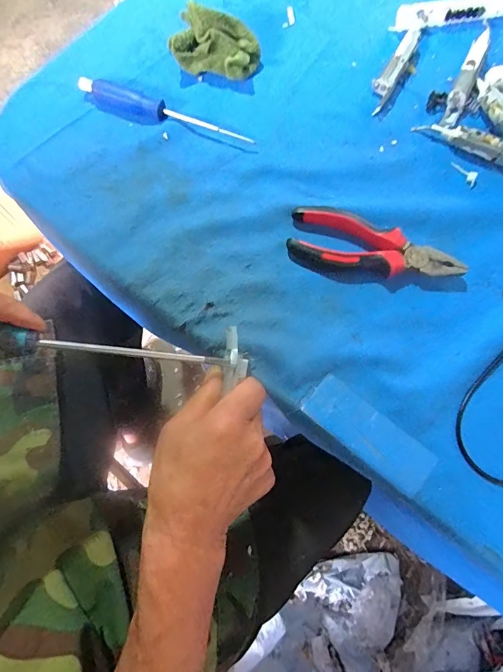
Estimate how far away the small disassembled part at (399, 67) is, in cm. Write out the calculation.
Edges: (420, 38), (371, 113)
True size parallel to the image plane ≈ 9.6 cm
Size in the image = sqrt((420 - 371)^2 + (113 - 38)^2) = 90 px
Focal length ≈ 380 px
Distance from the camera = focal length * true size / size in the image = 380 * 9.6 / 90 = 40.5 cm
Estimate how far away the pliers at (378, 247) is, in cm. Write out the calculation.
Edges: (286, 240), (467, 270)
True size parallel to the image plane ≈ 16.8 cm
Size in the image = sqrt((467 - 286)^2 + (270 - 240)^2) = 183 px
Distance from the camera = focal length * true size / size in the image = 380 * 16.8 / 183 = 34.9 cm
